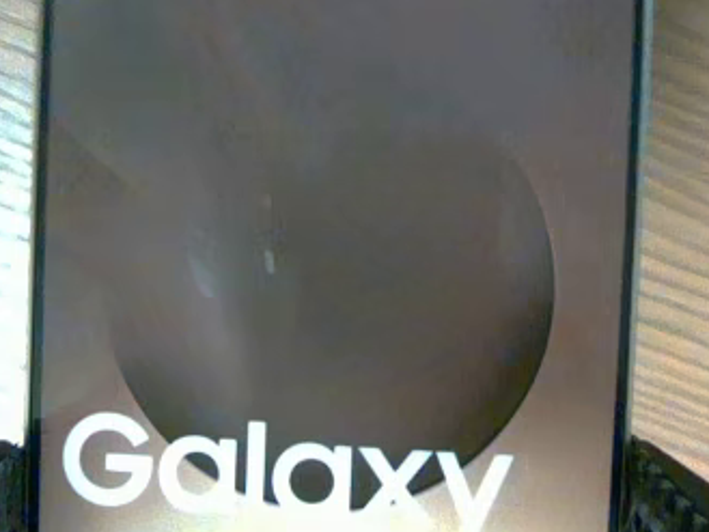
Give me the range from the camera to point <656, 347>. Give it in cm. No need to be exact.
15 centimeters, roughly.
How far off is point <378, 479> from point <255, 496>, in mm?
approx 16 millimeters
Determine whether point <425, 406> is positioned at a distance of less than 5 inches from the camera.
yes
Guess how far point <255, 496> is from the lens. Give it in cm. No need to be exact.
Depth: 9 centimeters.
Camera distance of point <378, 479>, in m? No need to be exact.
Roughly 0.09 meters from the viewpoint.
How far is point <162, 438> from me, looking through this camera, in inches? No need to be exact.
Maybe 4 inches.
